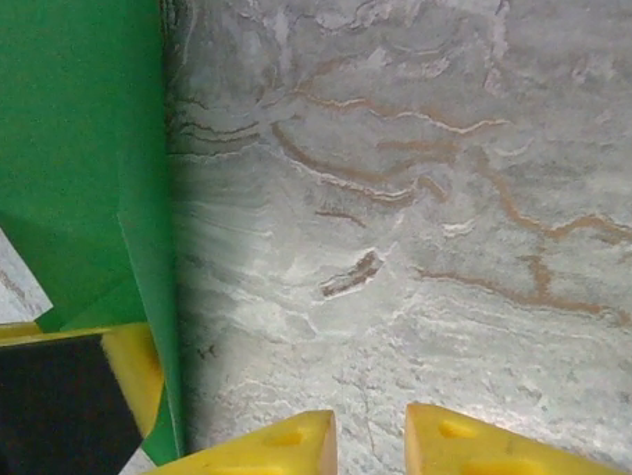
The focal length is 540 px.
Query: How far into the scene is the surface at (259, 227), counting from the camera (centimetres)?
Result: Roughly 17.0 centimetres from the viewpoint.
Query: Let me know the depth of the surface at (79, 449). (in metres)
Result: Looks like 0.157 metres.
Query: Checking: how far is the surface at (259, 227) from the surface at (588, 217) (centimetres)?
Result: It's about 10.0 centimetres.
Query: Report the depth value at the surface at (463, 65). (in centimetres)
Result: 11.3 centimetres, roughly.
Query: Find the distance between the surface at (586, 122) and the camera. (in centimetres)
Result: It's about 9.6 centimetres away.
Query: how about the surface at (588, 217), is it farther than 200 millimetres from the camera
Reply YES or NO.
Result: NO.
